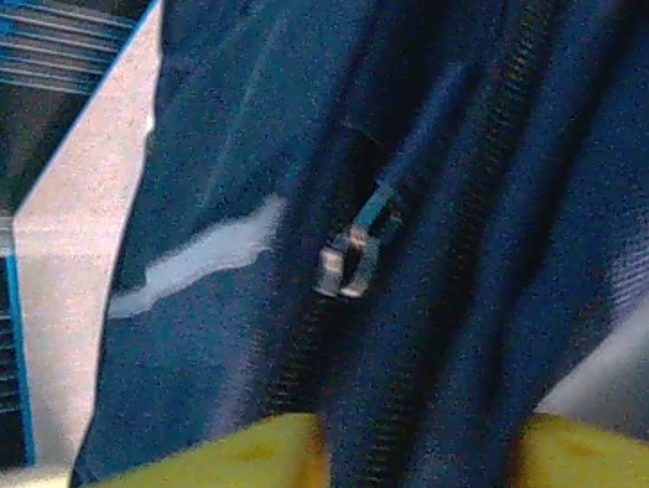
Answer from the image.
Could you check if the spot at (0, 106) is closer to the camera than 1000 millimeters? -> Yes
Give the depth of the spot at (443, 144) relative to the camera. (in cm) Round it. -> 11
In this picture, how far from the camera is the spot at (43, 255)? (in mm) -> 784
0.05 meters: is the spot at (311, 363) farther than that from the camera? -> Yes
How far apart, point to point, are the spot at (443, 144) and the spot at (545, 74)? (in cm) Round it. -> 2
